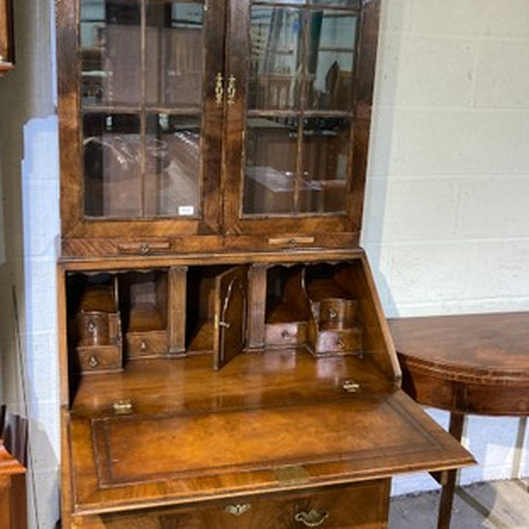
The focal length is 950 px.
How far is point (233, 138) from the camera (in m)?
2.428
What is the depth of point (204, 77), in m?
2.390
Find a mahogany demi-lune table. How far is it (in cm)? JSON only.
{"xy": [470, 378], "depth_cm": 261.4}
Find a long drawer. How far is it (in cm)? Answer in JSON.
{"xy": [224, 528], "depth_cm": 234.9}
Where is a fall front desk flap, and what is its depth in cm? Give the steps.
Location: (245, 429)
Edges: (65, 436), (458, 443)
Size in pixels = √((458 - 65)² + (443 - 436)²) = 393 px
Actual size ≈ 94.3 cm
Distance = focal length × actual size / size in pixels = 950 × 94.3 / 393 = 228.0 cm
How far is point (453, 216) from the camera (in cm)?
301.2
